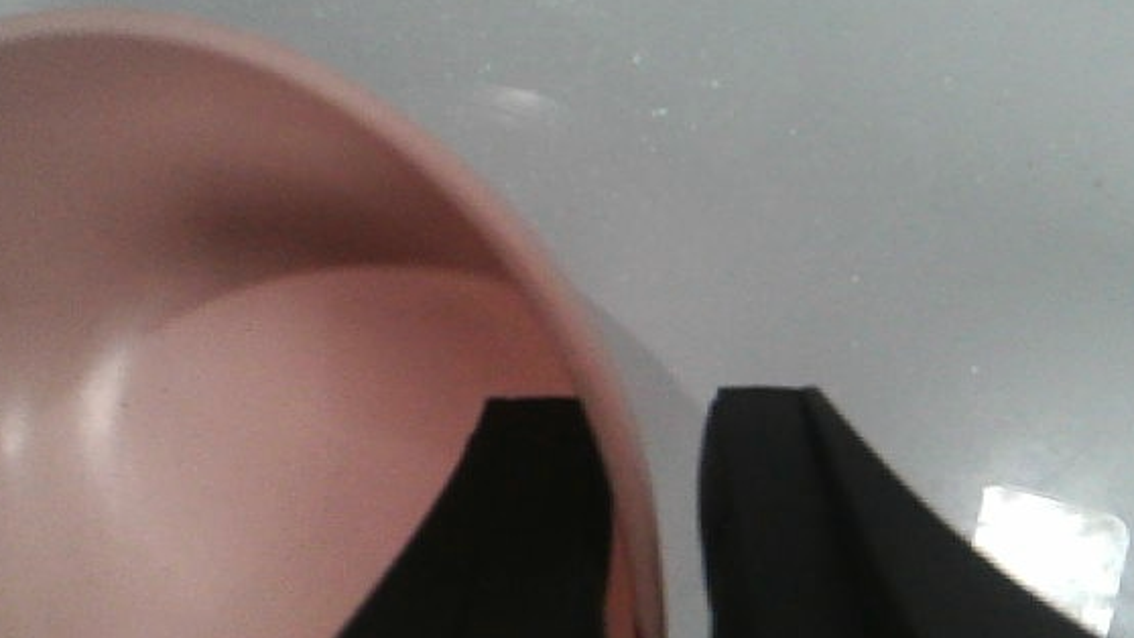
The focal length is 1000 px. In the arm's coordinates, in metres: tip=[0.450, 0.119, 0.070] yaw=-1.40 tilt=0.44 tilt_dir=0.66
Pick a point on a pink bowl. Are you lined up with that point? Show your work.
Pink bowl: at (263, 301)
Spot straight below the gripper: (655, 470)
Error right in the picture ≈ -0.072 m
Error up in the picture ≈ 0.018 m
Picture right, in the arm's axes = (cos(yaw), sin(yaw)) = (cos(-1.40), sin(-1.40)) = (0.170, -0.985)
Picture up, in the arm's axes = (-sin(yaw), cos(yaw)) = (0.985, 0.170)
Move = error right × picture right + error up × picture up = -0.072 × (0.170, -0.985) + 0.018 × (0.985, 0.170) = (0.005, 0.074) m
Goal = tip + move = (0.450, 0.119) + (0.005, 0.074) = (0.455, 0.193) m
Distance to move = √(0.005² + 0.074²) = 0.074 m
Lined up (within 0.02 m)? 0.074 ≥ 0.02, so no
